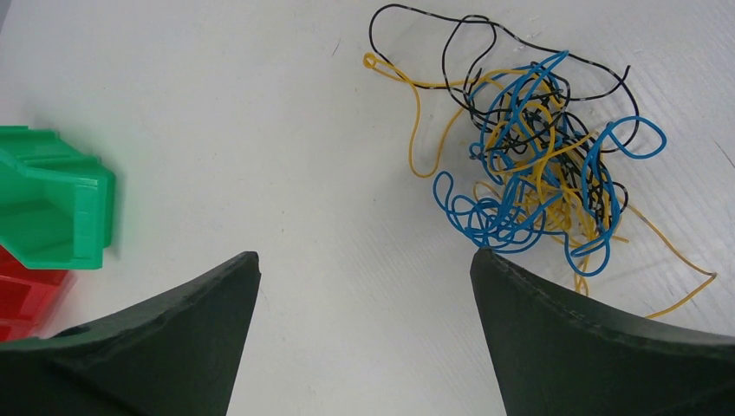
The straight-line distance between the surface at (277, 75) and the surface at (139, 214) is 26.0 centimetres.
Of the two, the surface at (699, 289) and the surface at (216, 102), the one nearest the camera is the surface at (699, 289).
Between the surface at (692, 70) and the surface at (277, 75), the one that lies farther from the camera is the surface at (277, 75).
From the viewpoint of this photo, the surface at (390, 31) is 26.3 centimetres away.
